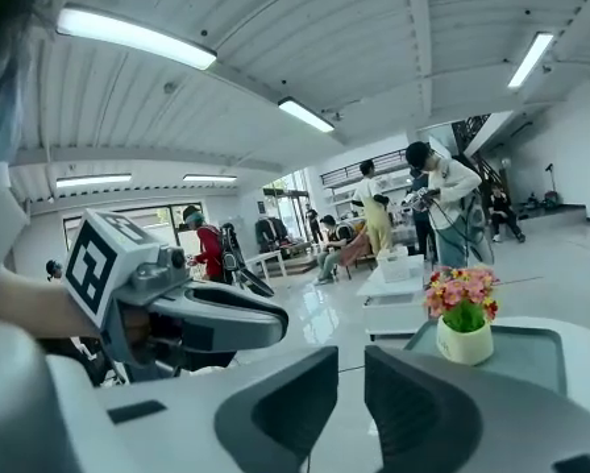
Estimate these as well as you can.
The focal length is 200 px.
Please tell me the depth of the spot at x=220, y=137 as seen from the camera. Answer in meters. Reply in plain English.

Looking through the camera, the spot at x=220, y=137 is about 3.33 m away.

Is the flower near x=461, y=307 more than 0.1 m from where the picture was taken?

Yes.

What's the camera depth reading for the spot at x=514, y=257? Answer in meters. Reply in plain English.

From the lens, the spot at x=514, y=257 is about 1.70 m away.

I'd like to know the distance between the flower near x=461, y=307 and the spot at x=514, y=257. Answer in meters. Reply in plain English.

The distance of the flower near x=461, y=307 from the spot at x=514, y=257 is about 3.07 m.

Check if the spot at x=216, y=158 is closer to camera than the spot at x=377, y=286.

No.

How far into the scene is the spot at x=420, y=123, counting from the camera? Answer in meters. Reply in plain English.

From where the picture was taken, the spot at x=420, y=123 is about 3.22 m away.

